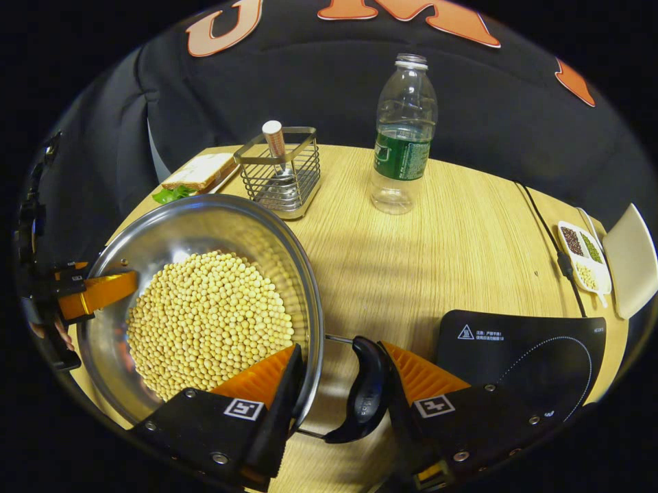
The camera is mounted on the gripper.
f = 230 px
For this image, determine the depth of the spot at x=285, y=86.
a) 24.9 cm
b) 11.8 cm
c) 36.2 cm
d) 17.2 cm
c
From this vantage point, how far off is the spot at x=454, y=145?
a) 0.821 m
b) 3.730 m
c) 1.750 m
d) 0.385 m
d
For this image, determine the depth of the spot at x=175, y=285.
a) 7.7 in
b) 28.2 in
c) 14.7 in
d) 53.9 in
a
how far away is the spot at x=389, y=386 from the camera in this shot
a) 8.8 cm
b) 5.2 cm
a
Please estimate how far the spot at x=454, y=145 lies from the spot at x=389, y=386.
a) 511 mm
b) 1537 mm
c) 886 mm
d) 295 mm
a
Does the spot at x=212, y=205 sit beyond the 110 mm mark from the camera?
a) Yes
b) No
a
